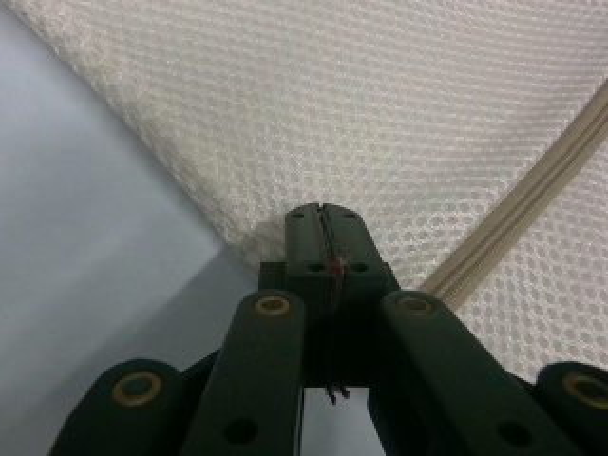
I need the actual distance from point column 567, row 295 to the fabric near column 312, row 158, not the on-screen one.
8.9 centimetres
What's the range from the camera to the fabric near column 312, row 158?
11.9 centimetres
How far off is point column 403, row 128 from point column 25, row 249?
11.0 centimetres
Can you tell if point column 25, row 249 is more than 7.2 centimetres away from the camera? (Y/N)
Y
